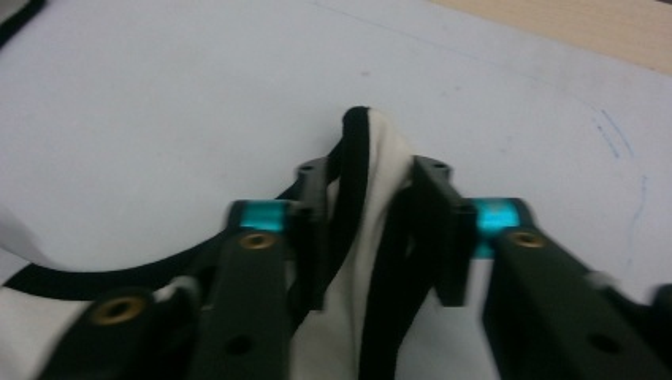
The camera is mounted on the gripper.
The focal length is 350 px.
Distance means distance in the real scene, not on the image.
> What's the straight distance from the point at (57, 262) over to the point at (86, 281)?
2.4 cm
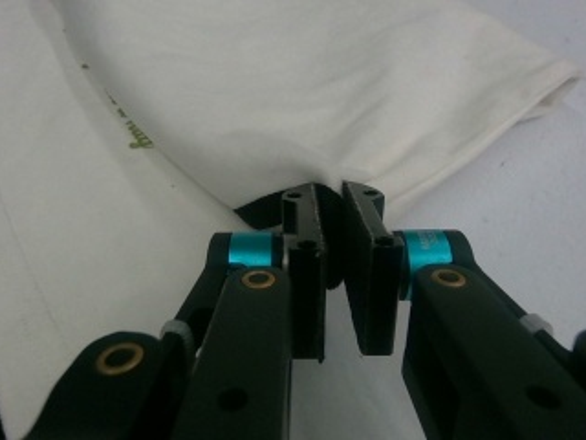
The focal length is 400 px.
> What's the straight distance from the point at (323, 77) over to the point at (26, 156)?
12.0 cm
